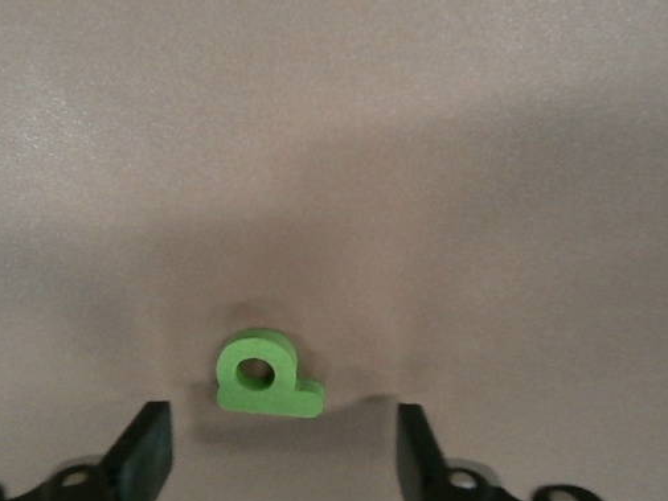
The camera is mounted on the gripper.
1. From the camera's viewpoint, is pixel column 438, row 497 closer in than pixel column 438, row 271? Answer yes or no.
Yes
2. the depth at pixel column 132, row 311? (in cm) Number only.
15.5
3. Camera distance of pixel column 609, row 89? (in cm) Number only.
14.2
4. What depth would a depth sensor at the camera report for pixel column 426, row 390? (in cm) Number only.
16.0
5. Please report the distance between the lens and pixel column 86, row 155. (in cm) Number only.
14.5
6. the camera and pixel column 97, row 87 less than 30 cm apart? Answer yes or no.
Yes
7. How far is pixel column 438, row 497 to pixel column 426, row 390? (in cm) Number only.
5.5
